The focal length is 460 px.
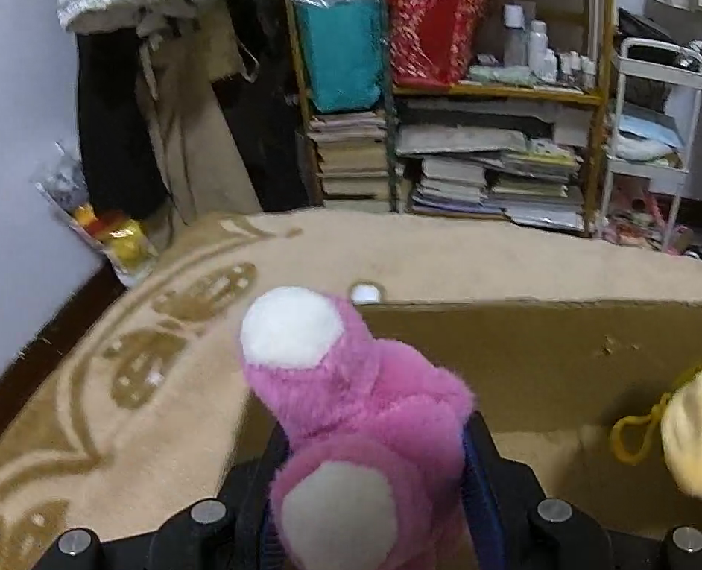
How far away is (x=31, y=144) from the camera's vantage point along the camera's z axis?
88.7 cm

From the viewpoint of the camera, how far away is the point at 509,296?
1.249ft

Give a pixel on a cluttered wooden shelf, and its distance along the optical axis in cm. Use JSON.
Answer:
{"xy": [461, 81], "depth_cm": 92.2}

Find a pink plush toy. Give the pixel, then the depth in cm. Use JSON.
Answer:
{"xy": [364, 409], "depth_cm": 9.2}

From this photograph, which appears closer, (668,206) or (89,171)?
(89,171)

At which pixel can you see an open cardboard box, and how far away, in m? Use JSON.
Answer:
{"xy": [536, 357], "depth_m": 0.216}

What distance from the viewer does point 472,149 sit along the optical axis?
100.4 cm

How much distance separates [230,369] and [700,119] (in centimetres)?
134.3

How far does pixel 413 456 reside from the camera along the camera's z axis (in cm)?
8.6

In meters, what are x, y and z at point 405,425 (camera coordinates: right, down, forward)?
(0.011, 0.028, 0.089)

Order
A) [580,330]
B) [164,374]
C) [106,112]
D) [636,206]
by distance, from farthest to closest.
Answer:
[636,206], [106,112], [164,374], [580,330]

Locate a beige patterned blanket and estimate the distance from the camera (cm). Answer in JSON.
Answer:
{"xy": [89, 387], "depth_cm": 36.1}

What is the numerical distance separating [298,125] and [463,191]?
431mm

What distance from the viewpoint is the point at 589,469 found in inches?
9.22

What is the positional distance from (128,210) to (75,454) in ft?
2.638

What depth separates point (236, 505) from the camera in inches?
3.08

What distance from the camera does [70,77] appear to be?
36.89 inches

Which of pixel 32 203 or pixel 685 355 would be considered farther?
pixel 32 203

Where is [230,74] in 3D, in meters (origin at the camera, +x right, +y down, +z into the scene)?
(-0.288, -0.497, 0.981)

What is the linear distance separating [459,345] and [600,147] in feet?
2.976

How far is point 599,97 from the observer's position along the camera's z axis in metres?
0.827
